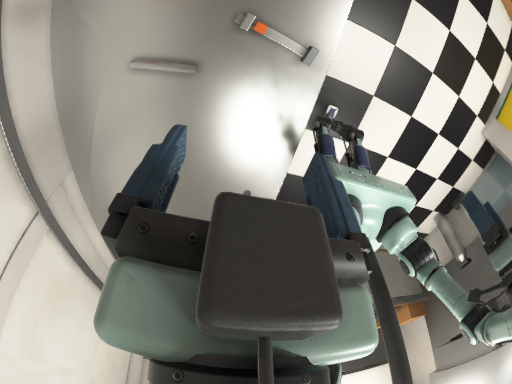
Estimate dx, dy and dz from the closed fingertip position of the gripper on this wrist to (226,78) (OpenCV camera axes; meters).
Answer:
(-0.051, -0.187, 0.204)

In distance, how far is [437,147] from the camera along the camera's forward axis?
138.2 cm

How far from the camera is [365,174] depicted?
613mm

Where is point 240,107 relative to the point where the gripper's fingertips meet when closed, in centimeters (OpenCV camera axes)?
(-2.6, -14.1, 24.5)

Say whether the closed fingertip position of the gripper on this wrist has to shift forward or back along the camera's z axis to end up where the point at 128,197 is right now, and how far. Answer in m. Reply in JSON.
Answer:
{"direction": "back", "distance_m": 0.074}

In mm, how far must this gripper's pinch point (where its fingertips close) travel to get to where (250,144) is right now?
312

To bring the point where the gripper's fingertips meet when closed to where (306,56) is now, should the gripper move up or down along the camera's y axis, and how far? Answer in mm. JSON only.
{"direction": "up", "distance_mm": 204}

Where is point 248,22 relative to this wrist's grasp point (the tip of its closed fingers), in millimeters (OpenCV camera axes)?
(-7, -249, 114)

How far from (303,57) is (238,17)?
0.442 feet

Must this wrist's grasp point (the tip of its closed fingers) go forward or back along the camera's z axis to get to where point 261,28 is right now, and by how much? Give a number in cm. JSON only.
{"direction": "forward", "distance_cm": 12.7}

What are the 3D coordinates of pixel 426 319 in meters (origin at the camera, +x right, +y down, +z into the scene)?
(2.264, 1.693, 1.792)

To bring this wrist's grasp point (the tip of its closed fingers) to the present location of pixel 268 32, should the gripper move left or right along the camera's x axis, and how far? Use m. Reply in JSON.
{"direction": "right", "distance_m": 0.027}

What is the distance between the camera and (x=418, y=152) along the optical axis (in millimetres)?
1440

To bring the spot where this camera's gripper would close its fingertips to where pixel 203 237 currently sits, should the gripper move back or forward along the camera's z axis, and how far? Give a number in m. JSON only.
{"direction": "back", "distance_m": 0.087}

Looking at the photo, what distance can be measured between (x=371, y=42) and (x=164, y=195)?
1.455 metres

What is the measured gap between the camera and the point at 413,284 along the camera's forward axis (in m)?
1.846

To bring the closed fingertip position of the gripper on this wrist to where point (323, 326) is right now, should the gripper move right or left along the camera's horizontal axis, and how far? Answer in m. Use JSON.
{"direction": "right", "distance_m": 0.019}

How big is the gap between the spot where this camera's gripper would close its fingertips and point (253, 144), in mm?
312

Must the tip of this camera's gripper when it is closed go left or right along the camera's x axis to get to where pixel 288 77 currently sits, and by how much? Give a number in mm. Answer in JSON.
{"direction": "right", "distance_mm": 66}
